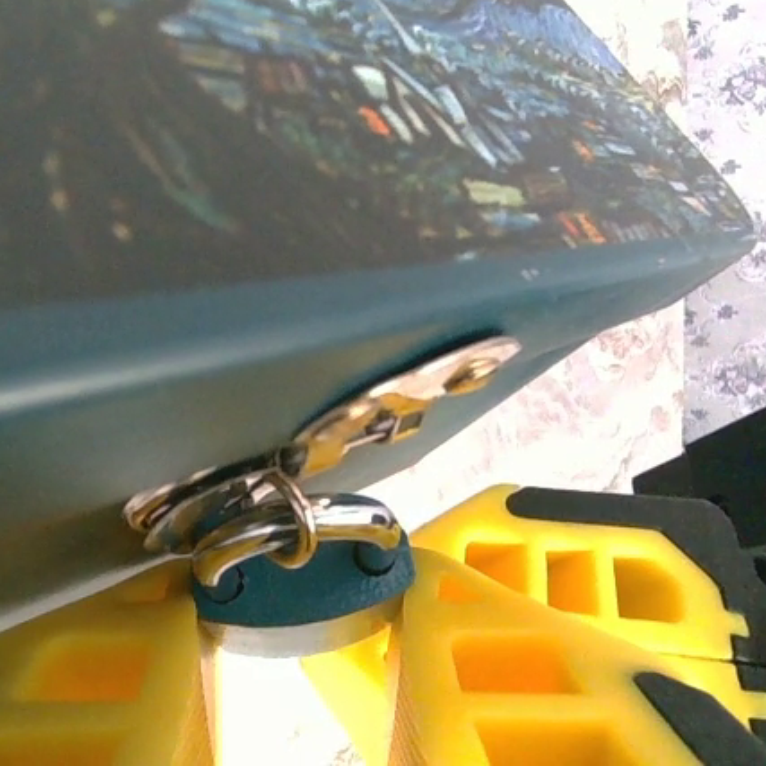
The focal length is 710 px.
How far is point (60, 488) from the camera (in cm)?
5.1
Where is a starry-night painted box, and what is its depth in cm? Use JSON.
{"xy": [90, 191], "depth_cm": 4.7}
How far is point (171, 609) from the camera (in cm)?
7.5
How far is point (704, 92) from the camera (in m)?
0.56
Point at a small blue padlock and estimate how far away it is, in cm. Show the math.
Location: (269, 603)
Endpoints: (192, 591), (411, 560)
Size in the image = √((411 − 192)² + (591 − 560)²) = 221 px
Real size ≈ 2.5 cm
Depth = focal length × real size ÷ size in the image = 710 × 2.5 ÷ 221 = 8.0 cm
